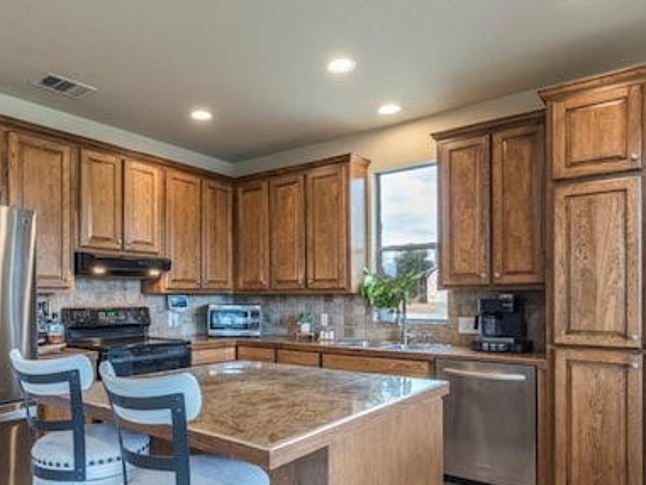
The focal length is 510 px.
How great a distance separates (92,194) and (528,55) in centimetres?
311

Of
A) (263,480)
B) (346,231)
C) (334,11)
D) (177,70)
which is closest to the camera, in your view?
(263,480)

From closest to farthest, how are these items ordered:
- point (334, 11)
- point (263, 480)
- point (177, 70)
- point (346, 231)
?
point (263, 480) → point (334, 11) → point (177, 70) → point (346, 231)

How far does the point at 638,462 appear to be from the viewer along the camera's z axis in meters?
2.88

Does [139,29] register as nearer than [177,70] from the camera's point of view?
Yes

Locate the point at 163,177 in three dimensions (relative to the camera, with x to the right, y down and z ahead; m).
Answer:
(-1.41, -0.57, 4.41)

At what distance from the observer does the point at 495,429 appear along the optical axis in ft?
10.8

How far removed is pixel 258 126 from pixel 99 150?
1335 millimetres

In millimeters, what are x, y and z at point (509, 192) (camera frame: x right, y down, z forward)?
(1229, -321, 3647)

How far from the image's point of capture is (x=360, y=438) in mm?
1646

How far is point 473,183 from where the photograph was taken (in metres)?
3.79

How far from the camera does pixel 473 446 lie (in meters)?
3.38

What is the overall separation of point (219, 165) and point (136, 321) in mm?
2008

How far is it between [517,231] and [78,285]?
3320mm

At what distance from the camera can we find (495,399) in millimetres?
3304

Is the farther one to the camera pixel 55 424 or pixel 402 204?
pixel 402 204

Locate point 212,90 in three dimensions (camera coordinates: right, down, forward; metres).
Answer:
(-0.79, -1.06, 3.62)

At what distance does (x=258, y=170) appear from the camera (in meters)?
5.44

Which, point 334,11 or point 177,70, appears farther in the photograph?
point 177,70

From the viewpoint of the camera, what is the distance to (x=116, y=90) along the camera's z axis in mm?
3522

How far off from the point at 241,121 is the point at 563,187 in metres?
2.44

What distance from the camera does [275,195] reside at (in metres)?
4.83

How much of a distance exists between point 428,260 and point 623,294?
1.56 metres
